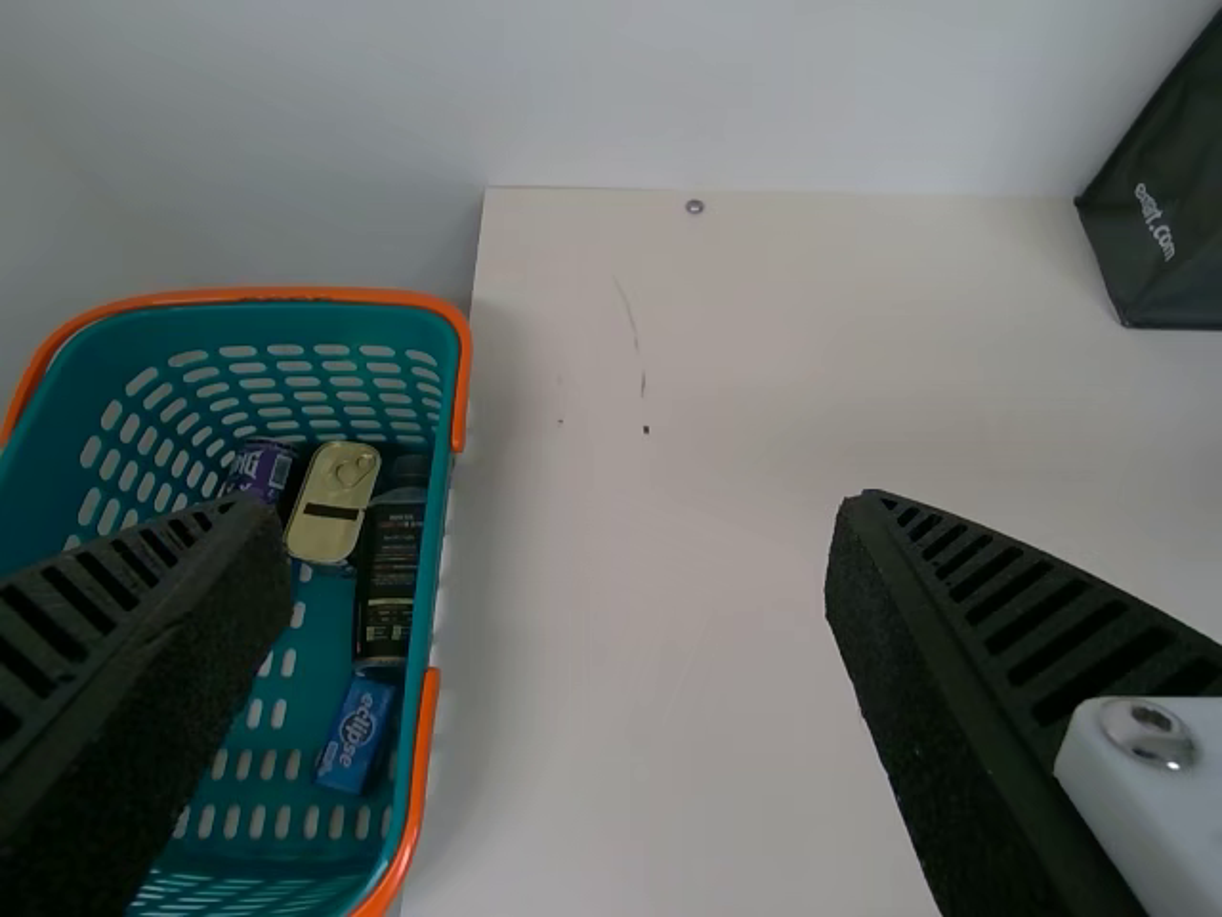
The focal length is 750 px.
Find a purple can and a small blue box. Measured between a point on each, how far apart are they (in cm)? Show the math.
Purple can: pixel (260, 469), depth ~ 58.2 cm
Small blue box: pixel (363, 721), depth ~ 52.8 cm
Difference in the image plane ~ 20.4 cm
Depth difference = 58.2 - 52.8 = 5.4 cm
Total distance = sqrt(difference in the image plane**2 + depth difference**2) = sqrt(20.4**2 + 5.4**2) = 21.1 cm
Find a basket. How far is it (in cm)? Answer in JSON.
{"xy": [138, 402], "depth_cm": 52.2}
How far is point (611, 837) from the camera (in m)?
0.393
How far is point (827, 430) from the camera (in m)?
0.508
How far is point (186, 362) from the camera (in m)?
0.538
